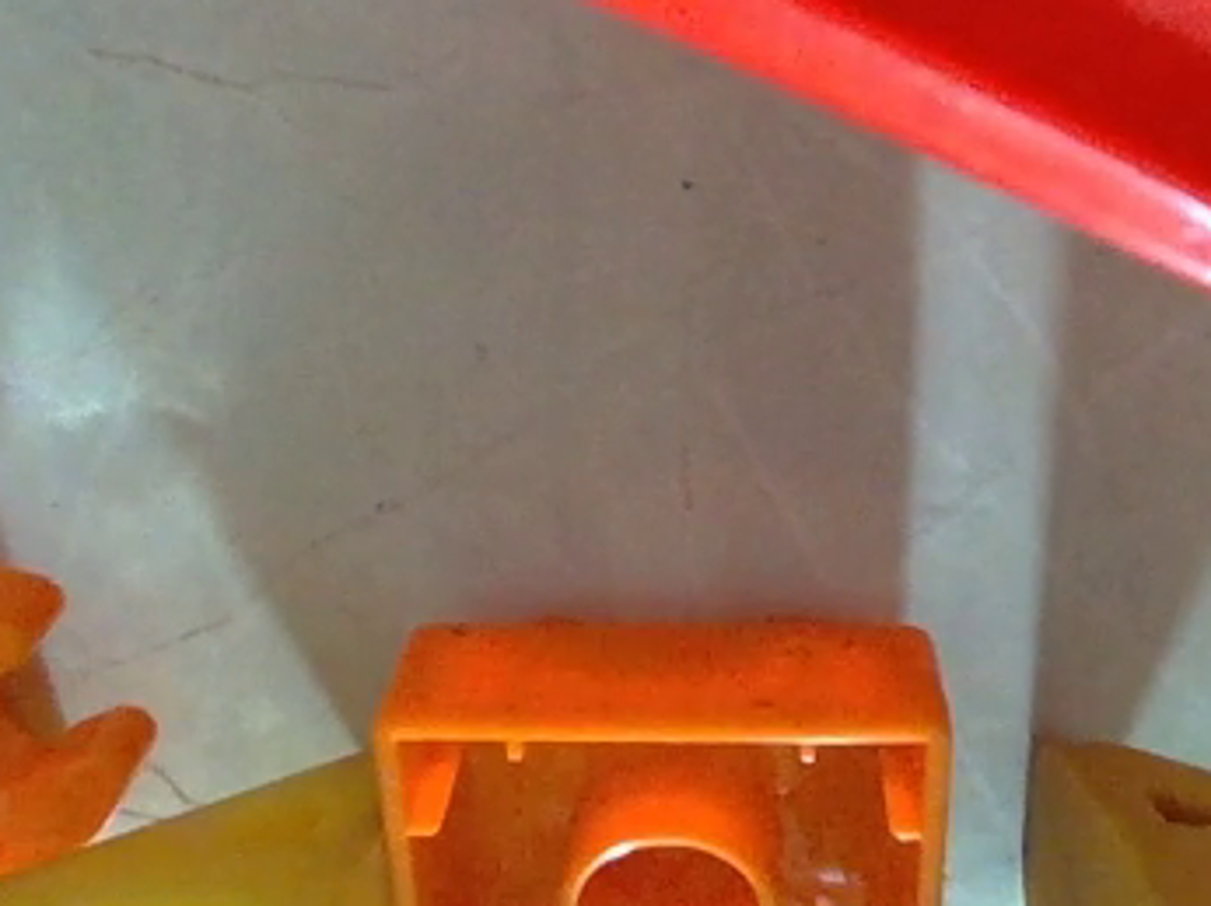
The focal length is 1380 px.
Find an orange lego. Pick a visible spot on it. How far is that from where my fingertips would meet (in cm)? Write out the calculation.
Where the fingertips would meet: at (737, 823), depth ≈ 9.3 cm
Orange lego: at (666, 834), depth ≈ 8.1 cm
Forward = object depth - fingertip depth = 8.1 - 9.3 = -1.2 cm
Right of the fingertips ≈ -0.4 cm
Down from the fingertips ≈ -0.4 cm
Straight-line distance = sqrt(forward^2 + right^2 + down^2) = sqrt((-1.2)^2 + (-0.4)^2 + (-0.4)^2) = 1.3 cm
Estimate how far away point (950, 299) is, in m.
0.080
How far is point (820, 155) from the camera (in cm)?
7.7
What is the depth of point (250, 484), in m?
0.085
